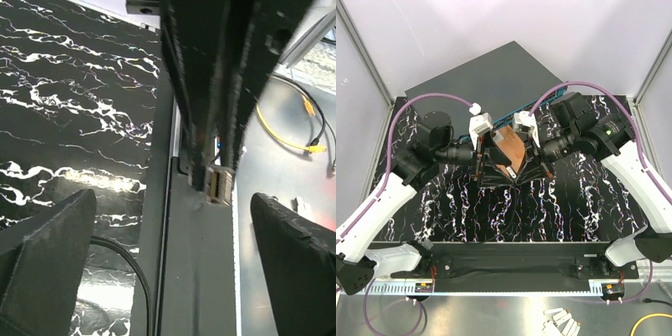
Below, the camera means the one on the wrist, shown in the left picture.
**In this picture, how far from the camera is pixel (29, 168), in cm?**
roughly 48.8 centimeters

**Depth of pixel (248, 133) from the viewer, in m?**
roughly 0.684 meters

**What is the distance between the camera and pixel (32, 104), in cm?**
roughly 53.5 centimeters

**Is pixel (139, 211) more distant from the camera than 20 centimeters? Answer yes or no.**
yes

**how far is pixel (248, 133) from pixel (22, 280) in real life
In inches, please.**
roughly 25.4 inches

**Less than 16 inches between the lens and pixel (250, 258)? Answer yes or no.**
no

